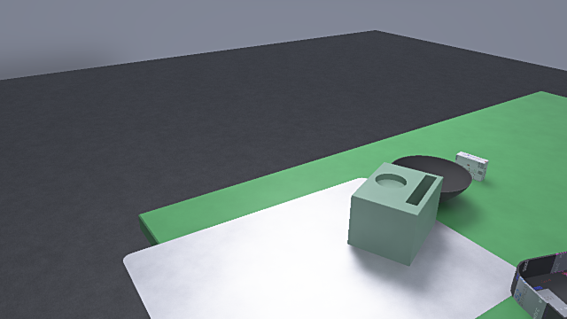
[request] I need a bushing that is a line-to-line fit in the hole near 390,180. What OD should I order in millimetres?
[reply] about 44mm
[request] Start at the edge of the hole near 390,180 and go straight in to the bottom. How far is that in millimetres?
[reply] about 10mm
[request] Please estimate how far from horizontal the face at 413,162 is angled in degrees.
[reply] about 58 deg
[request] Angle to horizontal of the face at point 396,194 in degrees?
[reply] about 0 deg
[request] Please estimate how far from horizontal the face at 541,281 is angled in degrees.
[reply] about 0 deg
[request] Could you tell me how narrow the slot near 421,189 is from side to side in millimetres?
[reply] about 16mm
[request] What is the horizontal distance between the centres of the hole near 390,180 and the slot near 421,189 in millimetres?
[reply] about 44mm
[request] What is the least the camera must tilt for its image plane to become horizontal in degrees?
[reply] about 64 deg
